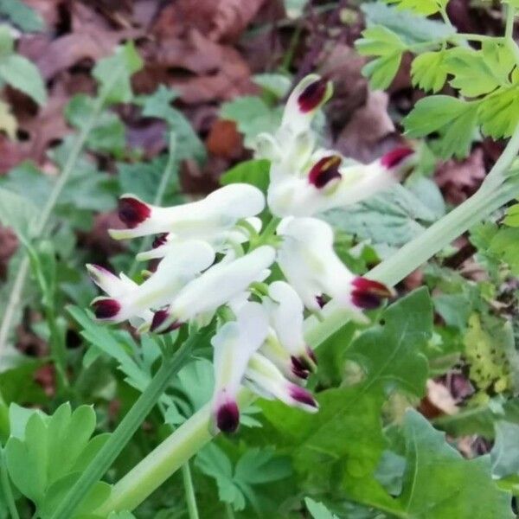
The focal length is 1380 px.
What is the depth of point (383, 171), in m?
0.095
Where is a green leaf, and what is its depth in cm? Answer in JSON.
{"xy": [359, 405], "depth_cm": 13.3}
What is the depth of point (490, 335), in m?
0.140
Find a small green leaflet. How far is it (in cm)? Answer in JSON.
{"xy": [55, 458], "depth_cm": 11.4}
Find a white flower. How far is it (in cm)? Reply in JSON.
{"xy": [190, 214], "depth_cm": 9.8}
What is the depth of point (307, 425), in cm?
13.4
